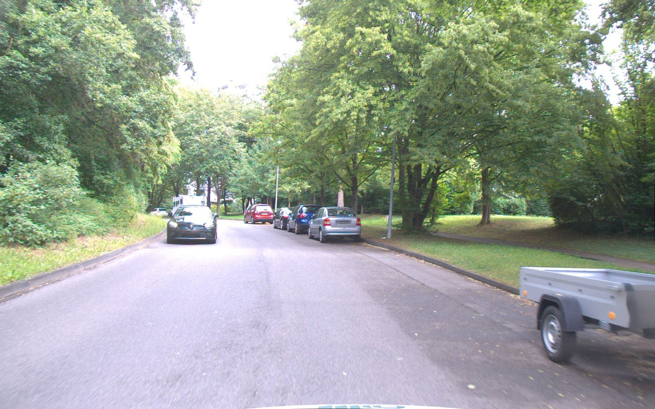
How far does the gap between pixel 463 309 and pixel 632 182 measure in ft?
59.6

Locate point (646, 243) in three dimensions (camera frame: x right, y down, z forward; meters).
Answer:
(11.50, 1.48, 20.20)

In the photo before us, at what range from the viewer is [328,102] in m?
18.9

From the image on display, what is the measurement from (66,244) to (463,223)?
2694cm

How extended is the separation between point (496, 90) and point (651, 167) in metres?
9.69

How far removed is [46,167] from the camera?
15482 millimetres

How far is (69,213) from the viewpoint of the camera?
16820mm

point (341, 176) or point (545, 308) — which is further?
point (341, 176)

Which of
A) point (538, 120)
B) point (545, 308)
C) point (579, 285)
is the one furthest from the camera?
point (538, 120)

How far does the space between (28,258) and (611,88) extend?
71.2 ft

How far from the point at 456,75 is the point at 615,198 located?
40.6 feet

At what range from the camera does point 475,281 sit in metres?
11.3

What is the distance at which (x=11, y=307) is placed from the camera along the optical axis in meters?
7.81

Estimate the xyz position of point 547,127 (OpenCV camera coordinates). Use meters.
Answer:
(7.25, -2.37, 18.64)

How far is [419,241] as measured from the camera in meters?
19.6

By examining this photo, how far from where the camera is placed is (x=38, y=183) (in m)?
13.3

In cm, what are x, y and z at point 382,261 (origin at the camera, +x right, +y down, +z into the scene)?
(133, 154, 1478)

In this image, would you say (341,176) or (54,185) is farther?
(341,176)

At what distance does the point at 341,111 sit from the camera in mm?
18126

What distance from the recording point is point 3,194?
40.4 ft

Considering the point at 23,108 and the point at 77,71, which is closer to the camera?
the point at 77,71

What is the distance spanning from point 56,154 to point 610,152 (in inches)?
836

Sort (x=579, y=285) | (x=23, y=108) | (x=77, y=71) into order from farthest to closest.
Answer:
1. (x=23, y=108)
2. (x=77, y=71)
3. (x=579, y=285)
